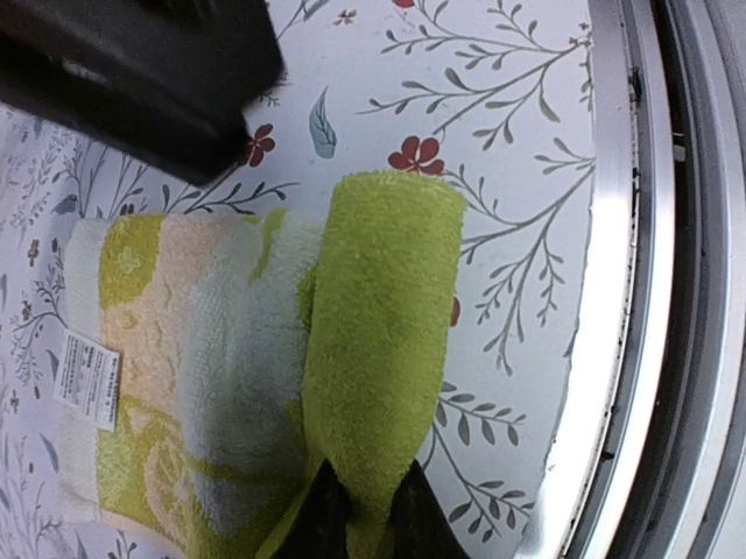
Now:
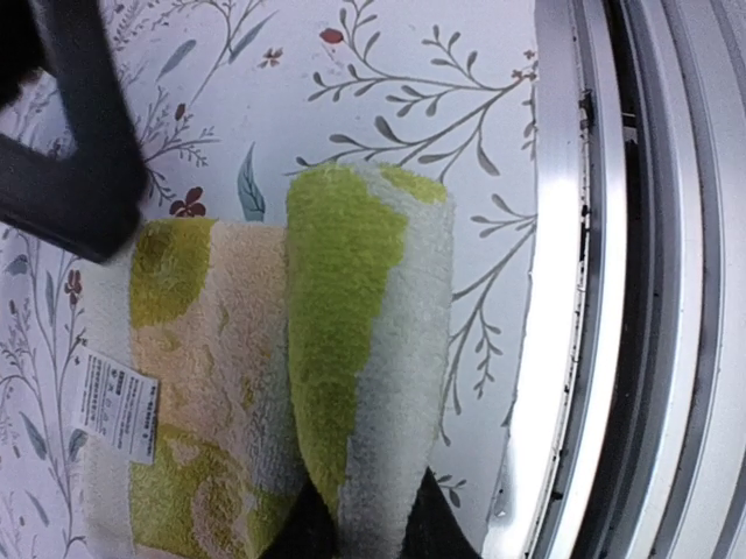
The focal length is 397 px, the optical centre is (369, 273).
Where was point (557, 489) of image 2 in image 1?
[608, 449]
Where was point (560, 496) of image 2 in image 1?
[610, 456]
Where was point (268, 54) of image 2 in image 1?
[342, 14]
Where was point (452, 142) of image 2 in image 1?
[516, 92]
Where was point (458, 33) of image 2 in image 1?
[520, 5]
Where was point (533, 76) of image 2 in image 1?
[588, 43]
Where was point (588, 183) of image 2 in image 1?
[637, 148]
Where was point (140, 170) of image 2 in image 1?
moved
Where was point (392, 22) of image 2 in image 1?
out of view
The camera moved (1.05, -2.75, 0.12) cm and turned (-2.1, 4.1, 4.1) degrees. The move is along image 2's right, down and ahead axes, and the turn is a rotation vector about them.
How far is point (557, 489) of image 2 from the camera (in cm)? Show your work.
In image 1: (608, 449)
Lens distortion: too large to triangulate
Depth by eye ≈ 11.2 cm
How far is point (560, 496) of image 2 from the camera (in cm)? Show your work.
In image 1: (610, 456)
Lens distortion: too large to triangulate
Depth by eye ≈ 11.1 cm
